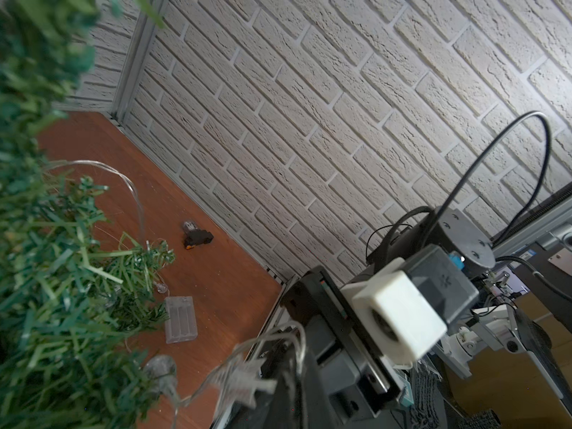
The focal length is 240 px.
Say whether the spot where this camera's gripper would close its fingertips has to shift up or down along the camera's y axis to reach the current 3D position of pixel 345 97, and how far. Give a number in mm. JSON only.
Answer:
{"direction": "up", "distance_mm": 313}

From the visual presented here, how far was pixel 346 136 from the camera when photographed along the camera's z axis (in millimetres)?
598

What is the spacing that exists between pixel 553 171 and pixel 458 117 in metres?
0.235

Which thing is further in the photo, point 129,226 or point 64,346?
point 129,226

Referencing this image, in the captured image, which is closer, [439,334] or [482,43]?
[439,334]

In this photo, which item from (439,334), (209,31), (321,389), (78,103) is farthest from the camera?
(78,103)

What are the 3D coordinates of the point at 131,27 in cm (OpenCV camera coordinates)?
(-39.6, -45.4, 66.5)

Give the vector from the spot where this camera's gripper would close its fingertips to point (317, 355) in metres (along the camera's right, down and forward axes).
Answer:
(0.016, 0.037, 0.067)

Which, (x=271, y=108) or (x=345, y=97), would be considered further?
(x=271, y=108)

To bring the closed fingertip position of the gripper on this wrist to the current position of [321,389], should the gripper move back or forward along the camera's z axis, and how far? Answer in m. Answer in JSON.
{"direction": "back", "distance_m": 0.023}

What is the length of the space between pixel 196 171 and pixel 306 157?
13.99 inches

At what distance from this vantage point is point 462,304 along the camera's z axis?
0.105m

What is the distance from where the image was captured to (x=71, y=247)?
125mm

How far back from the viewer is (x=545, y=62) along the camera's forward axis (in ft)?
1.453

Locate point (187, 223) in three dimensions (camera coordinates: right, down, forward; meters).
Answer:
(-0.245, 0.024, 0.623)

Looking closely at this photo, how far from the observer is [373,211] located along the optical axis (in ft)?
2.081

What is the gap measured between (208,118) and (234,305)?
0.486 m

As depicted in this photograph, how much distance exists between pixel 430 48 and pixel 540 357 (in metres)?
0.619

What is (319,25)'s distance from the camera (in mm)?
548

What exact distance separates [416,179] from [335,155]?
0.678 ft

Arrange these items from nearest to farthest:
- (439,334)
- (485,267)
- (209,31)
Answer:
1. (439,334)
2. (485,267)
3. (209,31)

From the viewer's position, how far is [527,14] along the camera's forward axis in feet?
1.417

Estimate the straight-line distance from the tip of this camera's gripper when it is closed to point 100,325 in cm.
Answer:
10.5

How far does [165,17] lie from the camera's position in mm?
663

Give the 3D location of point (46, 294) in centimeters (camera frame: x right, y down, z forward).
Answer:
(-10.2, 3.2, 10.9)

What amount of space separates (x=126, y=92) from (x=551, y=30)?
1022mm

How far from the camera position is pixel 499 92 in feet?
1.566
